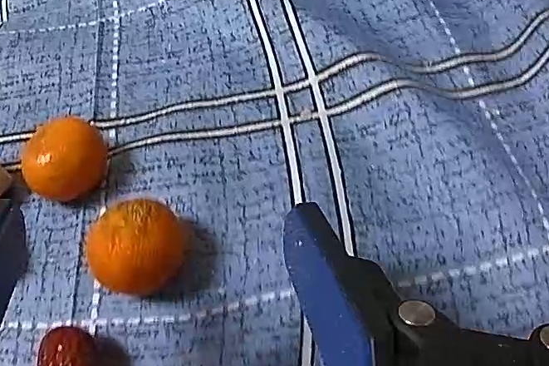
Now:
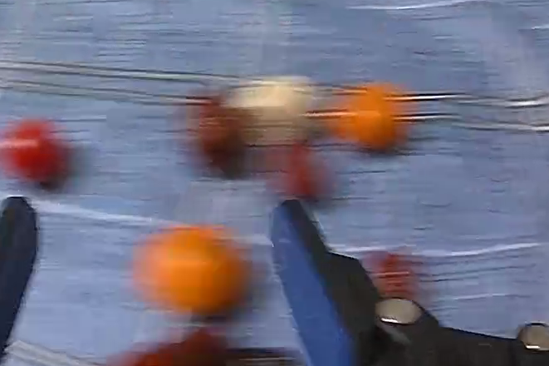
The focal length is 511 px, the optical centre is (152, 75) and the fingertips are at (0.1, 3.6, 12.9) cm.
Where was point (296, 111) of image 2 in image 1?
out of view
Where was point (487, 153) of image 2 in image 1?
[236, 168]
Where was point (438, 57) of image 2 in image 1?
[164, 62]
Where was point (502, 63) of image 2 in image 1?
[253, 45]
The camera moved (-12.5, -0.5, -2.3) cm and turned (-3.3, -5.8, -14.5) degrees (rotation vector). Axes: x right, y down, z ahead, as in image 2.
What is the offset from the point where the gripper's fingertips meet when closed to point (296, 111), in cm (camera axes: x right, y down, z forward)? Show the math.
In image 1: out of view, so can't triangulate
Depth ≈ 21.8 cm
Right of the camera ≈ 6.4 cm
Down from the camera ≈ 1.5 cm
Offset = (right, down, depth) − fingertips = (6.4, 1.5, 21.8) − (0.1, 3.6, 12.9) = (6.3, -2.1, 8.9) cm
Would the fingertips close on that exact spot? no
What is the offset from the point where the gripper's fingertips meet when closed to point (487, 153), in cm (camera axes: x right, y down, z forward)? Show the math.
In image 1: (236, 168)
Lens distortion: too large to triangulate
Depth ≈ 20.6 cm
Right of the camera ≈ 16.2 cm
Down from the camera ≈ 3.7 cm
Offset = (right, down, depth) − fingertips = (16.2, 3.7, 20.6) − (0.1, 3.6, 12.9) = (16.1, 0.1, 7.7) cm
Would the fingertips close on that exact spot? no
